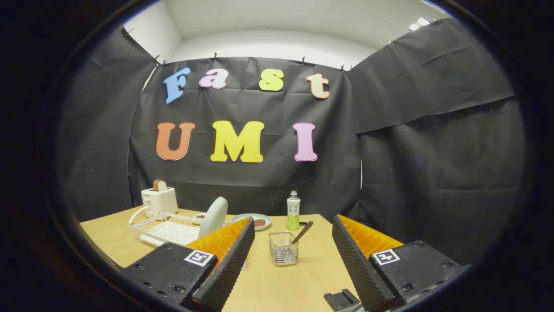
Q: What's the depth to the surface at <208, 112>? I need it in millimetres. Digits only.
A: 998
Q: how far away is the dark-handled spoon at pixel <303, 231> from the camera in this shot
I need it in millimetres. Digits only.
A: 376
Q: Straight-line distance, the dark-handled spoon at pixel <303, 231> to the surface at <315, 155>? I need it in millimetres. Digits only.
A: 763
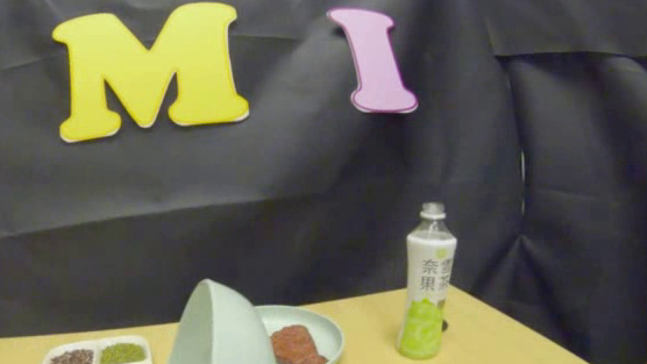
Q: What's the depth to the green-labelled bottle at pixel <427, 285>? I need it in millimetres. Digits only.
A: 427
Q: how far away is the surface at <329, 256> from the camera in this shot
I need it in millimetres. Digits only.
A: 736
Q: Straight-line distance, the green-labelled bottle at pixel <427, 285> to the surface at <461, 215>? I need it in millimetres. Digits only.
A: 502
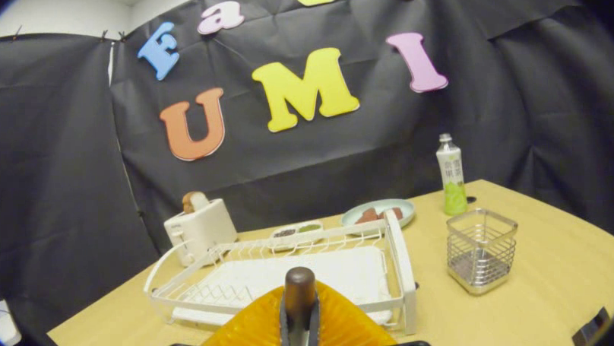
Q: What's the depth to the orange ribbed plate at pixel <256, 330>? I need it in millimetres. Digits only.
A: 82
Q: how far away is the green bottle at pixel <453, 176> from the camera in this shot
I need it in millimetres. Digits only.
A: 501
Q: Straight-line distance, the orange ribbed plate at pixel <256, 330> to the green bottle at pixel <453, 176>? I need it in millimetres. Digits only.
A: 560
